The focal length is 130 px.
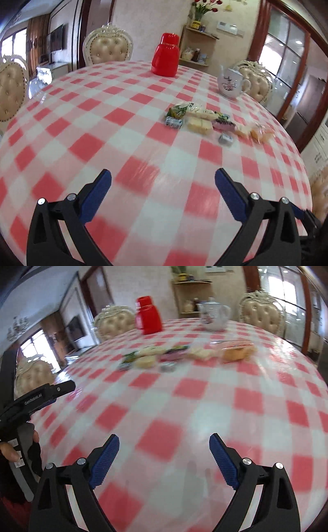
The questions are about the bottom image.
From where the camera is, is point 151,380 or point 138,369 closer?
point 151,380

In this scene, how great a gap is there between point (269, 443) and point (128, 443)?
0.203 metres

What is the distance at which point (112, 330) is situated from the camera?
114.6 centimetres

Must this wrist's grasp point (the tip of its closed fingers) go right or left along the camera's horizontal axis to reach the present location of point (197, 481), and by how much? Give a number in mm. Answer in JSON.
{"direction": "right", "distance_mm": 35}

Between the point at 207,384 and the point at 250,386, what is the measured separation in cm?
8.9

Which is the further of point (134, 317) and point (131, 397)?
point (134, 317)

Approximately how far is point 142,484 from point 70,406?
11.65 inches

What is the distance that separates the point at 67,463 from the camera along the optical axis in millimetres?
156

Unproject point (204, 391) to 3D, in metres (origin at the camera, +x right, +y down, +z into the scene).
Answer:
(0.072, -0.019, 0.219)

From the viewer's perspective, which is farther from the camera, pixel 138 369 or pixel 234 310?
pixel 234 310

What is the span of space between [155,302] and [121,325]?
467mm

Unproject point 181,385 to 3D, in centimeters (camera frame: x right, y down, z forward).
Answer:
(3.4, -3.2, 24.5)

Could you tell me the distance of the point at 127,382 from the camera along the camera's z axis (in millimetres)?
297

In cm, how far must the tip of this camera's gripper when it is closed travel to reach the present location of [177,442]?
4.0

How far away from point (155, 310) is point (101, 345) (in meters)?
0.455

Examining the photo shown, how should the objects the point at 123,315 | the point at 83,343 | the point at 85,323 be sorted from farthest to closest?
1. the point at 83,343
2. the point at 85,323
3. the point at 123,315

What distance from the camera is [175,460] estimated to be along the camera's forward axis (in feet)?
0.471

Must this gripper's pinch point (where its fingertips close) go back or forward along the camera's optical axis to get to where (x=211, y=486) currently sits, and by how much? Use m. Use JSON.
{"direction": "back", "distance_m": 0.020}

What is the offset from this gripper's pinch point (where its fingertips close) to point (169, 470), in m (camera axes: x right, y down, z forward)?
(0.005, 0.045, 0.006)

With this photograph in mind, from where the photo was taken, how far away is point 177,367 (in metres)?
0.298

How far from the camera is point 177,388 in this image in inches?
9.50

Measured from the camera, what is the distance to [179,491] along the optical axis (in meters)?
0.114

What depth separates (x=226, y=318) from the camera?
0.427 meters

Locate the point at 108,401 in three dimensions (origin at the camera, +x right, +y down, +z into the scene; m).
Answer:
(-0.121, -0.002, 0.257)

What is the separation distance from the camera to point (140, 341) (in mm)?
564

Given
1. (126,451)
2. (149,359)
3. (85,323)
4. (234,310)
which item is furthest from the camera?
(85,323)

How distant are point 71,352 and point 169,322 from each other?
4608 millimetres
